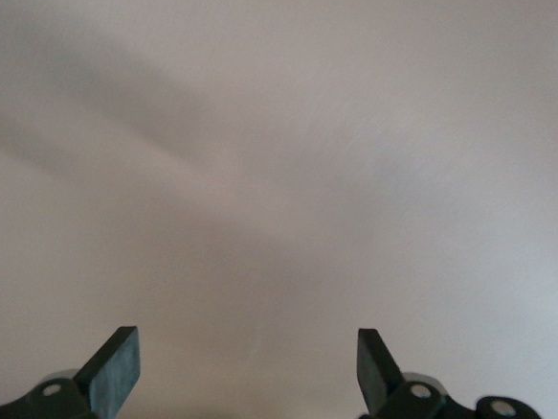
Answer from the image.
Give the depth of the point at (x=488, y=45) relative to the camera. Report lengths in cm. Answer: approximately 25.6 cm
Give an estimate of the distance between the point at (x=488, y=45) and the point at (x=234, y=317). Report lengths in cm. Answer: approximately 28.7 cm
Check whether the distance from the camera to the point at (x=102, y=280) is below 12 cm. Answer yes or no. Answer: no
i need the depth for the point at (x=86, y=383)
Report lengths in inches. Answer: approximately 4.4 in
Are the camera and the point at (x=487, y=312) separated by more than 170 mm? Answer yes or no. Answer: yes
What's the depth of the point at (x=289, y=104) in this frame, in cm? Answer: approximately 25.3 cm
